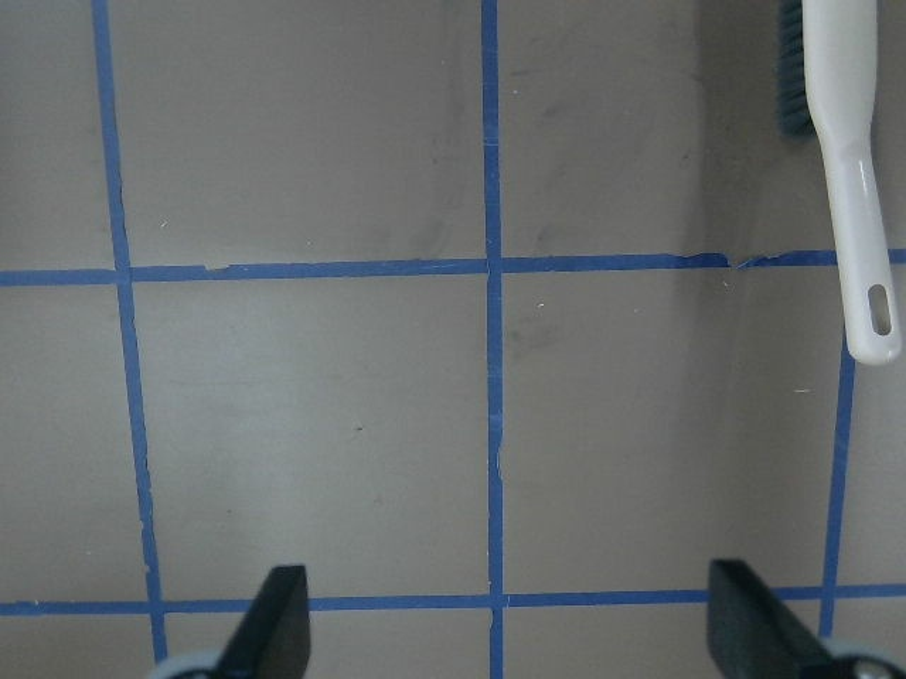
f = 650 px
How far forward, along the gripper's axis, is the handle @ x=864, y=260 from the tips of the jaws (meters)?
approx. 0.205 meters
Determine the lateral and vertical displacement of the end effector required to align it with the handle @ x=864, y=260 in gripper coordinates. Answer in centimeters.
21.1 centimeters right, 8.3 centimeters up
